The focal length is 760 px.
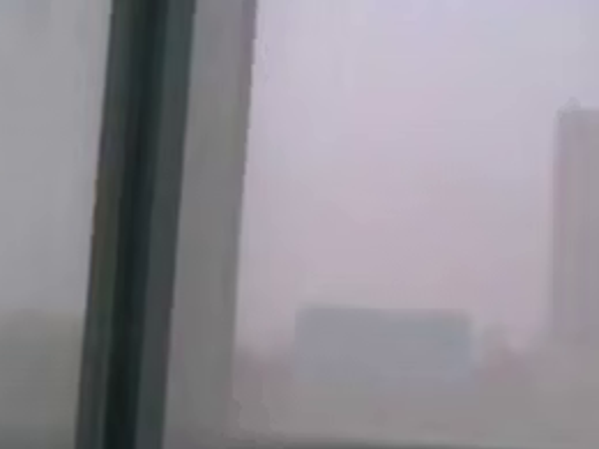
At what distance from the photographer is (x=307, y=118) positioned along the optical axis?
2.845ft

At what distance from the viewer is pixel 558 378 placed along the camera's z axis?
765 millimetres

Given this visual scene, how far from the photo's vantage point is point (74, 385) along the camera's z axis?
0.877 metres

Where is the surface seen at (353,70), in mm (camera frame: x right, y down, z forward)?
(62, -169, 862)

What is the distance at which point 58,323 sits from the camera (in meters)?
0.894

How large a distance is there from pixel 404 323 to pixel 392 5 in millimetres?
351

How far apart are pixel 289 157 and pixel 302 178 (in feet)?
0.092

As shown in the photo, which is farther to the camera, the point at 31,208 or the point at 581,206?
the point at 31,208

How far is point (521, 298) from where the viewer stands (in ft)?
2.588

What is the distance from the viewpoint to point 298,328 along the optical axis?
83.8cm

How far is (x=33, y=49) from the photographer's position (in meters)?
0.938

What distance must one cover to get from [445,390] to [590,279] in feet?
0.634

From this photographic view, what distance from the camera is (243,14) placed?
0.897m

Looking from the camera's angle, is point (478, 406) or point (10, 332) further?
point (10, 332)

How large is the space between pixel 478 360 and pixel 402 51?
34.8 cm

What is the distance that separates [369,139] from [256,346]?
0.261 m

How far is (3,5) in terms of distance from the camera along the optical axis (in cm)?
95.2

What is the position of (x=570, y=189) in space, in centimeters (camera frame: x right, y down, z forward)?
(29.0, -3.7, 79.6)

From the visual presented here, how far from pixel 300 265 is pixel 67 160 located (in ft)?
0.977

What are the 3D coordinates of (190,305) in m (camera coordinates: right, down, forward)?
(-0.122, 0.092, 0.871)
